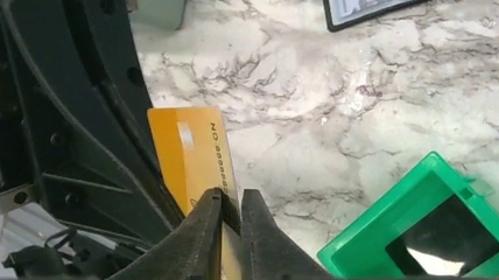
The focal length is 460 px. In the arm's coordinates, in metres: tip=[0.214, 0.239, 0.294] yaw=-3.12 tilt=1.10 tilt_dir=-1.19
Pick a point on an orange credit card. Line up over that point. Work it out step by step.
Orange credit card: at (189, 137)
Where the gripper would land: (440, 194)
Gap right in the image ≈ -0.014 m
Gap up in the image ≈ 0.021 m
Image right, in the arm's axes = (cos(yaw), sin(yaw)) = (cos(-3.12), sin(-3.12)) = (-1.000, -0.022)
Image up, in the arm's axes = (-sin(yaw), cos(yaw)) = (0.022, -1.000)
Move = gap right × image right + gap up × image up = -0.014 × (-1.000, -0.022) + 0.021 × (0.022, -1.000) = (0.014, -0.021) m
Goal = tip + move = (0.214, 0.239) + (0.014, -0.021) = (0.228, 0.218) m
Distance to move = √(0.014² + (-0.021)²) = 0.025 m
Lined up before the move (within 0.02 m)? 0.025 ≥ 0.02, so no
